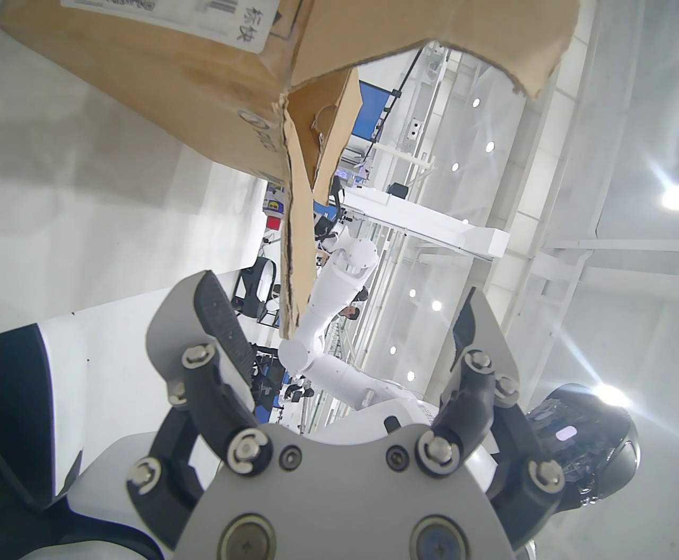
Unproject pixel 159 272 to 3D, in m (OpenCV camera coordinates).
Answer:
(-0.259, -0.010, 0.342)

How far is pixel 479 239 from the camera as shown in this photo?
5.36 meters

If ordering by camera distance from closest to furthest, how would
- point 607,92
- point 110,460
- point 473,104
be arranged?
point 110,460
point 607,92
point 473,104

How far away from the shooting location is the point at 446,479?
0.181ft

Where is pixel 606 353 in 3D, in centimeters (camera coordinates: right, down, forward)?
(392.1, 112.8, 356.8)

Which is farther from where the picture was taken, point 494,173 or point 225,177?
point 494,173

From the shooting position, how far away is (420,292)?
6742mm

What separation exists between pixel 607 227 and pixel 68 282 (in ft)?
19.07

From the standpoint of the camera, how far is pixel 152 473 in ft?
0.21

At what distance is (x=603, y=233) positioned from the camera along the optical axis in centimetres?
390.0

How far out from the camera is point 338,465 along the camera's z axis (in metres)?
0.06

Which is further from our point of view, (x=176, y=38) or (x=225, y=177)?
(x=225, y=177)

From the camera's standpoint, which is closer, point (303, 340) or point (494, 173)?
point (303, 340)

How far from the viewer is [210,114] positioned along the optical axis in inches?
6.33

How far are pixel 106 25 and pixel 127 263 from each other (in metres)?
0.24

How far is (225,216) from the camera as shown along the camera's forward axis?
0.50m

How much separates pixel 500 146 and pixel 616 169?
7.028ft

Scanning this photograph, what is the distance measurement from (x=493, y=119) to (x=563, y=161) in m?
1.75

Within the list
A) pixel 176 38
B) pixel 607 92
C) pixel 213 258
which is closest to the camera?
pixel 176 38

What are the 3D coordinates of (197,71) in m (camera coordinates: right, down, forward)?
(-0.072, -0.100, 0.115)

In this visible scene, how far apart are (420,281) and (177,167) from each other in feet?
22.44

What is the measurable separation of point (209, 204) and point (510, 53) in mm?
460

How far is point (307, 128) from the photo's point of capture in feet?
1.31
